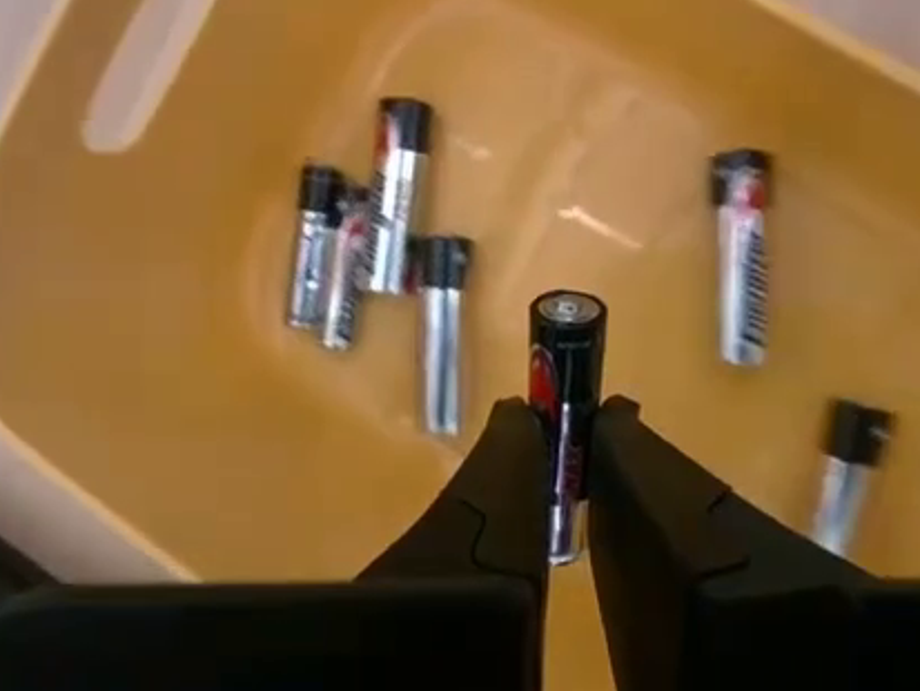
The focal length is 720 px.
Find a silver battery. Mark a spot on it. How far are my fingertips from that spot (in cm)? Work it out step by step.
Where the fingertips would meet: pixel (573, 442), depth ≈ 11.0 cm
Silver battery: pixel (736, 166), depth ≈ 17.5 cm
Forward = object depth - fingertip depth = 17.5 - 11.0 = 6.5 cm
Right of the fingertips ≈ 4.6 cm
Down from the fingertips ≈ -5.5 cm
Distance = √(forward² + right² + down²) = √(6.5² + 4.6² + (-5.5)²) = 9.7 cm
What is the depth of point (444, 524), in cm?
6.8
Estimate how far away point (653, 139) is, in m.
0.187
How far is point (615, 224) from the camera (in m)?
0.190
